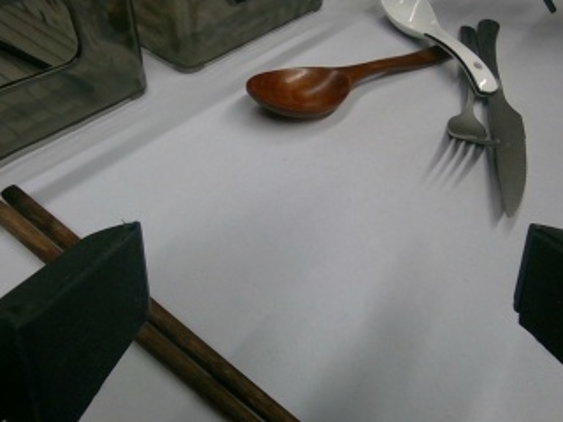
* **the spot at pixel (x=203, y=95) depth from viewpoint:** 219 millimetres.
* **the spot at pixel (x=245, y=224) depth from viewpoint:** 165 millimetres.
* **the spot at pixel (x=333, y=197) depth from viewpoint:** 179 millimetres.
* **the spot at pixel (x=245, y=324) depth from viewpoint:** 137 millimetres.
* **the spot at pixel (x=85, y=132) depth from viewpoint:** 192 millimetres.
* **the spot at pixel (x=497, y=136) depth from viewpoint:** 213 millimetres.
